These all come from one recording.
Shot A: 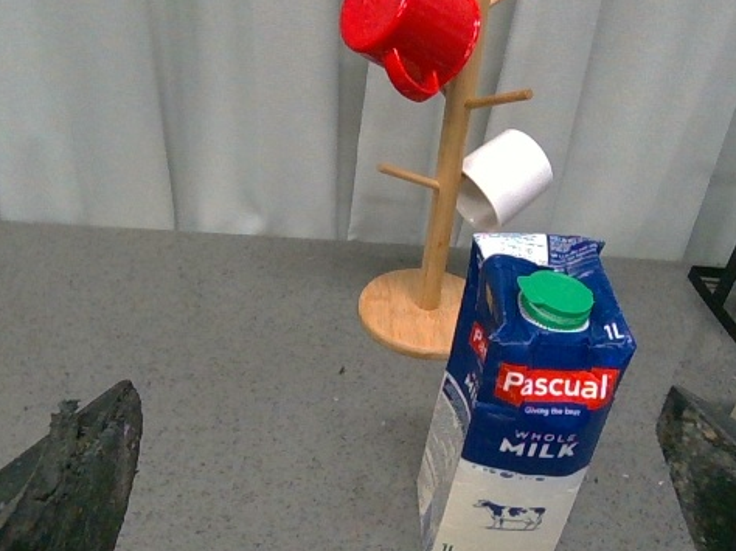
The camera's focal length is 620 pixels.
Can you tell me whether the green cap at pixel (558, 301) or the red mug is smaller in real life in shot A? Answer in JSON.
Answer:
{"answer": "green cap"}
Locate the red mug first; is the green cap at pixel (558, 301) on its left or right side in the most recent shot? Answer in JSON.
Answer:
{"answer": "right"}
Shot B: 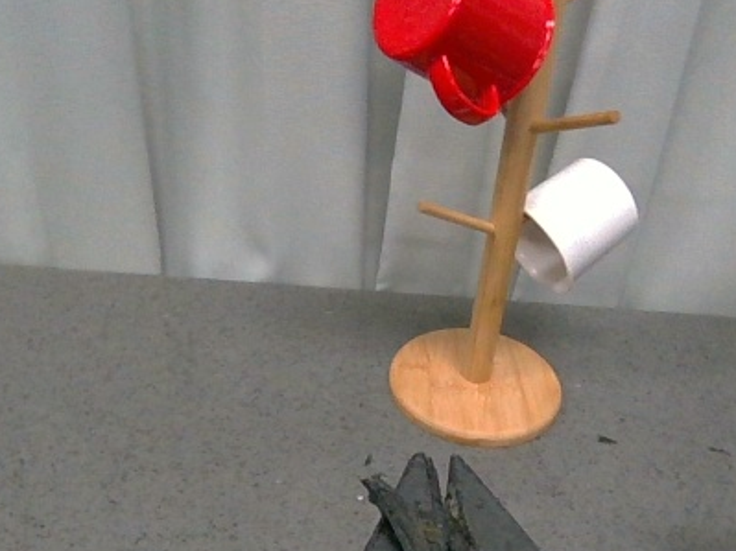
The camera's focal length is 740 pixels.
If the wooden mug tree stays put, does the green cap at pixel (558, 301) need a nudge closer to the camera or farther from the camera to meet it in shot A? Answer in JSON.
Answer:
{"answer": "farther"}
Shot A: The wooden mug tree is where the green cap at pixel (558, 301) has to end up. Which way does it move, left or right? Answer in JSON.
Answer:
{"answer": "left"}
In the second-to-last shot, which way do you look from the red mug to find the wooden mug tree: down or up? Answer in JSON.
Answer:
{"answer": "down"}
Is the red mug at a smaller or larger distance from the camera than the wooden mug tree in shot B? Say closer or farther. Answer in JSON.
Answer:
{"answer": "closer"}
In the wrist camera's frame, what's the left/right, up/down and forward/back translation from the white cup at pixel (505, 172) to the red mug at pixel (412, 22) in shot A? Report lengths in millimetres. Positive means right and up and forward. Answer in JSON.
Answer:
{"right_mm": -91, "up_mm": 72, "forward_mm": -120}
